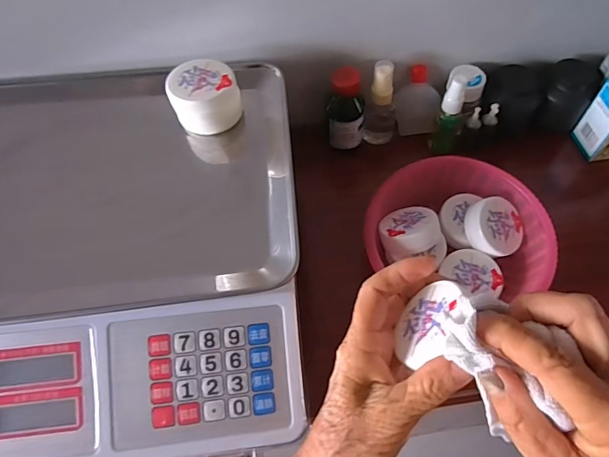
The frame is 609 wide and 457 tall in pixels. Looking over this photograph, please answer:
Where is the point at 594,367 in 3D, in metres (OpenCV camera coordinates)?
(0.139, 0.067, 0.195)

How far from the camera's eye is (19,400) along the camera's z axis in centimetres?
33.9

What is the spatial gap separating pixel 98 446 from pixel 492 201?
0.380 metres

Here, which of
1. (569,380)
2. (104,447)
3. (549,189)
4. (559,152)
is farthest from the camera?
(549,189)

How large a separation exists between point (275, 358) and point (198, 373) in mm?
57

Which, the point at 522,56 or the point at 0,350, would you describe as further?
the point at 522,56

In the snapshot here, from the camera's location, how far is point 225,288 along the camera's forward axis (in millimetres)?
481

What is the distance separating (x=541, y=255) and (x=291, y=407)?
25.6 cm

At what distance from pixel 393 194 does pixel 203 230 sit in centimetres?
21.3

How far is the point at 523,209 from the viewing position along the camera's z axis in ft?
1.326

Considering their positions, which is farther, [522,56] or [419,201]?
[522,56]

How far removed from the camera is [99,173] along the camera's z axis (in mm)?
440

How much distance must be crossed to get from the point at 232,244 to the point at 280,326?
0.581 ft

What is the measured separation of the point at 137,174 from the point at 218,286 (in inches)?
5.72

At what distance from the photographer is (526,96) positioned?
44.7 cm

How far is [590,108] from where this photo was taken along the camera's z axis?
440mm

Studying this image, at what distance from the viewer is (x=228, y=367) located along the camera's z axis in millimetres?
330

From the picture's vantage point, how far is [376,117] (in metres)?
0.477

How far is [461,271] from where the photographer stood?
38.7cm

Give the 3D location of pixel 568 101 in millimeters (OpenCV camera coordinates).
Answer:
(298, -143, 448)

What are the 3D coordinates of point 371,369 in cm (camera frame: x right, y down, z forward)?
(3.9, 8.0, 24.3)

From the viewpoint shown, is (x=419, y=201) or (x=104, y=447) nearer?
(x=104, y=447)

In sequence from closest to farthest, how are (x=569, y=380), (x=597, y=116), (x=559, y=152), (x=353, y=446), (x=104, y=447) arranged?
(x=569, y=380) → (x=353, y=446) → (x=104, y=447) → (x=597, y=116) → (x=559, y=152)
